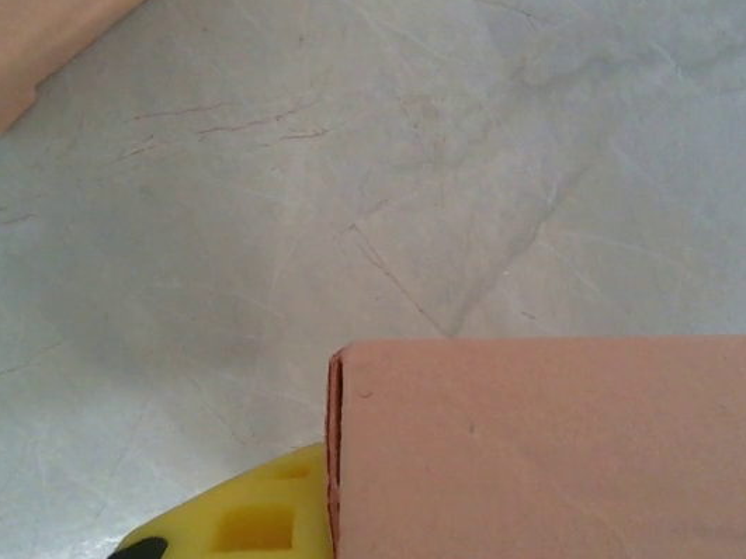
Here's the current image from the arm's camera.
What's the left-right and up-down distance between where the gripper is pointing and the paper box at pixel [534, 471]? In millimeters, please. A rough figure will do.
Right by 19 mm and up by 27 mm.
